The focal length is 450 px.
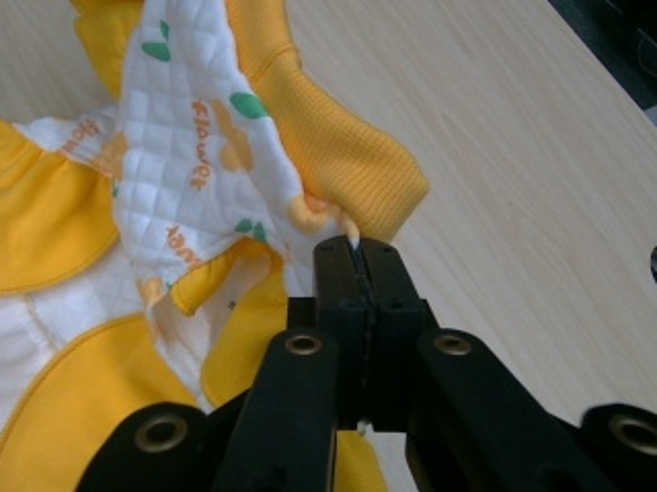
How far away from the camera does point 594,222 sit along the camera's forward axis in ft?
0.986

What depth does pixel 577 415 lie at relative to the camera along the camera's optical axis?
24.5cm

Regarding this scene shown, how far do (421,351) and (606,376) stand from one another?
246mm

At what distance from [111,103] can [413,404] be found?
0.774 ft

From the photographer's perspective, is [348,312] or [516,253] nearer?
[348,312]

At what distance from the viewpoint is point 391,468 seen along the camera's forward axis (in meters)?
0.209

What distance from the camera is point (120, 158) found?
161 millimetres

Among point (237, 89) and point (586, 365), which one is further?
point (586, 365)

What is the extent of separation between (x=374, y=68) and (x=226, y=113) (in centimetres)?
21.8

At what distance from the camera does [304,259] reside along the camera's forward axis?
104 mm

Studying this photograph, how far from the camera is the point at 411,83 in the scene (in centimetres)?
30.6

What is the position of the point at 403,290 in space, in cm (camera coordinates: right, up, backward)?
(1.3, -0.8, -8.1)

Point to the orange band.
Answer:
(331,154)

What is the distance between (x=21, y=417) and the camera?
0.171 m

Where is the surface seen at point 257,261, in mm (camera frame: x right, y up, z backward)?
(-23, -5, -142)

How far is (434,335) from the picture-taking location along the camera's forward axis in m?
0.073

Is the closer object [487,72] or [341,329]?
[341,329]

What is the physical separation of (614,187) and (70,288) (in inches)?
13.58
